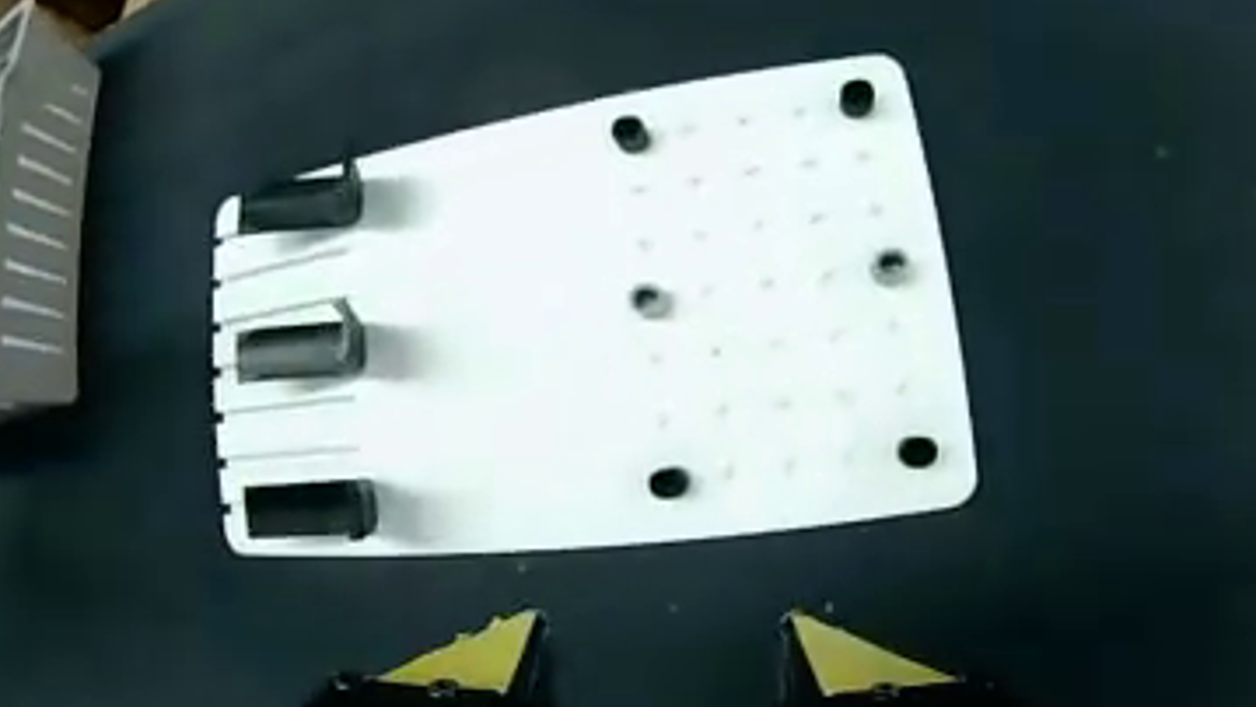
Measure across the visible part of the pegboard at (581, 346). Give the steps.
Actual size: about 15.9 cm
Edge pixels: (551, 112), (607, 545)
Apparent size = sqrt((607 - 551)^2 + (545 - 112)^2) = 437 px
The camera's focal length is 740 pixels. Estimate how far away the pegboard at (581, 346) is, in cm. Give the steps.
Depth = focal length * actual size / apparent size = 740 * 15.9 / 437 = 26.9 cm
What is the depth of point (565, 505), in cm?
24.8
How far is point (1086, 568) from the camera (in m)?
0.219
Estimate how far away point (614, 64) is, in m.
0.274
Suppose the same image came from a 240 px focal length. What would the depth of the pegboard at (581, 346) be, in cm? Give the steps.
Depth = focal length * actual size / apparent size = 240 * 15.9 / 437 = 8.7 cm
